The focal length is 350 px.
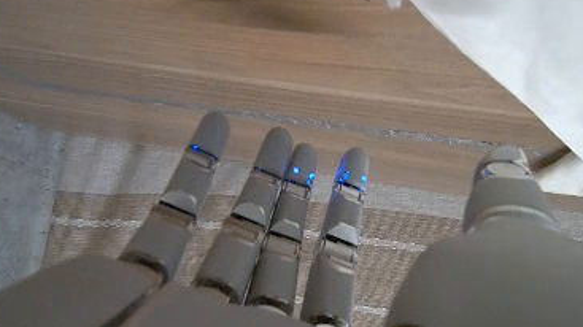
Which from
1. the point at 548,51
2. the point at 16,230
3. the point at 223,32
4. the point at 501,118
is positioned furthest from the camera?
the point at 16,230

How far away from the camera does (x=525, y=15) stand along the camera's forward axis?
166 mm

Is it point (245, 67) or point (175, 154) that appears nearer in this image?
point (245, 67)

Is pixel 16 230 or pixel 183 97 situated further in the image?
pixel 16 230

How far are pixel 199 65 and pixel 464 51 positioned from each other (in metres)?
0.20

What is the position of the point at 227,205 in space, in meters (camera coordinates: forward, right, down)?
(0.654, -0.115, 0.075)

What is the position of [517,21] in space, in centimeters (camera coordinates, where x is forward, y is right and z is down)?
(17.0, 10.6, -6.0)

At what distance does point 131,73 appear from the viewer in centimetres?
35.1

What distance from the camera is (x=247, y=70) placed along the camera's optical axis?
0.29 meters

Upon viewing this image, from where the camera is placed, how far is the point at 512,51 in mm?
192

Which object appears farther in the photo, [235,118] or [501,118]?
[235,118]

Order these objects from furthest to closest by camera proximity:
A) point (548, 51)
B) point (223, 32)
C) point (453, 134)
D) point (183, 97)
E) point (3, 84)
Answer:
1. point (3, 84)
2. point (183, 97)
3. point (453, 134)
4. point (223, 32)
5. point (548, 51)

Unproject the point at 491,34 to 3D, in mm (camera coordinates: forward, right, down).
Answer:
(183, 101, -59)

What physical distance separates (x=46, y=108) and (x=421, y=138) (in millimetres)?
531

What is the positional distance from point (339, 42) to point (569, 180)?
27.1 cm

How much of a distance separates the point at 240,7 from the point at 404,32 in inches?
3.64

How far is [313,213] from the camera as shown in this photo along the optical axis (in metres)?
0.62

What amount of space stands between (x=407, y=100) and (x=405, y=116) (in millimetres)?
33

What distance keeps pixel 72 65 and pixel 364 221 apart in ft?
1.46

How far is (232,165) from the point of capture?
2.198ft

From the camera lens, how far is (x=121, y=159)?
70.6 centimetres

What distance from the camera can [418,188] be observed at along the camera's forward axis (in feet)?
1.93

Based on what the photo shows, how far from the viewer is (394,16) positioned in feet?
0.64
